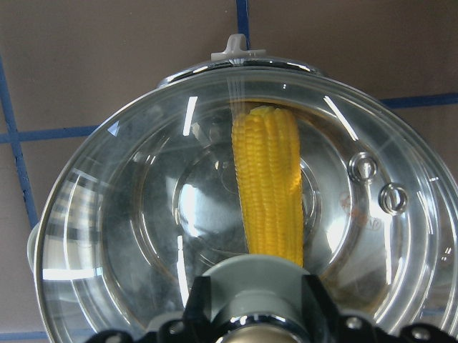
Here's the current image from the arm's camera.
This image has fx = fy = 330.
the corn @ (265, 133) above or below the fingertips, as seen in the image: above
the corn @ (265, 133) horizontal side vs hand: right
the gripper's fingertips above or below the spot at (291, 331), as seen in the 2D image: above
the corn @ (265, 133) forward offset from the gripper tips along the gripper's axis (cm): 8.1
